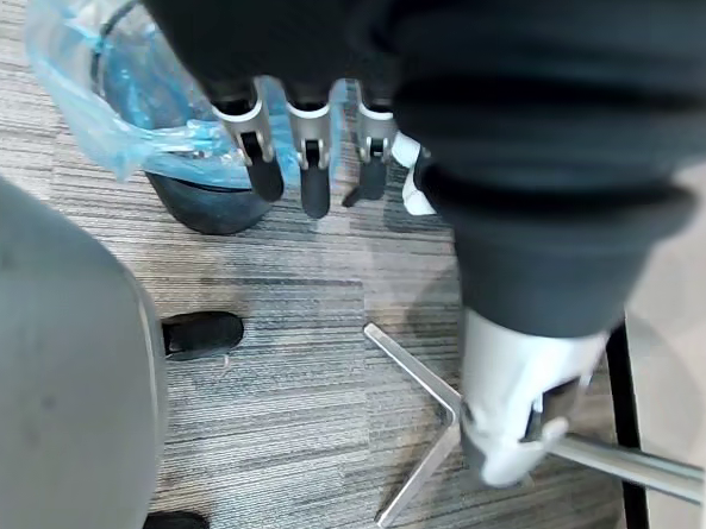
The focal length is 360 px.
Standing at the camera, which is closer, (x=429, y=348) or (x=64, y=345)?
(x=64, y=345)

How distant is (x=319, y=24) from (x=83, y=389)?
0.522 feet

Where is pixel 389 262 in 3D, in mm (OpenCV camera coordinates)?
(69, -4, 668)

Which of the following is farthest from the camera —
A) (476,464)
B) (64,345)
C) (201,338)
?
(201,338)

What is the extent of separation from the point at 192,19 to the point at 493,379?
0.09 metres

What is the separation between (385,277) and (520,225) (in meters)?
0.61

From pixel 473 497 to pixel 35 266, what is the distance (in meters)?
0.73

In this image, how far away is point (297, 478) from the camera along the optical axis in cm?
55.3

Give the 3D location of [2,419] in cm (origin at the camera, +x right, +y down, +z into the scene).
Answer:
(-11.0, 4.9, 11.1)

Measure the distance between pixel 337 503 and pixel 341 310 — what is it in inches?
12.07

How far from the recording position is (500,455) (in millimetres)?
82

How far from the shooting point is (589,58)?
0.04 meters

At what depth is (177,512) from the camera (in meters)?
0.49

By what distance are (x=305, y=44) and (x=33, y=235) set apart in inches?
5.44

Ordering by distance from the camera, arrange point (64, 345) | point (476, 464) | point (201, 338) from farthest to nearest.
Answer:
1. point (201, 338)
2. point (64, 345)
3. point (476, 464)

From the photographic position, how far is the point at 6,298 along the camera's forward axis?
0.394 feet

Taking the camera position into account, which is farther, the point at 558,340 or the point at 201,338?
the point at 201,338

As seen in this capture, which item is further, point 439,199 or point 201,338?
point 201,338

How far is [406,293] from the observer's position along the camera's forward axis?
2.191 ft

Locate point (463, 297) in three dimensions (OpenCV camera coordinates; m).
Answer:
(0.022, 0.007, 0.071)

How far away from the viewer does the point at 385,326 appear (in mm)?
642

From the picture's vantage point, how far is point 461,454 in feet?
2.11

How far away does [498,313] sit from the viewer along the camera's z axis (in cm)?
6.5
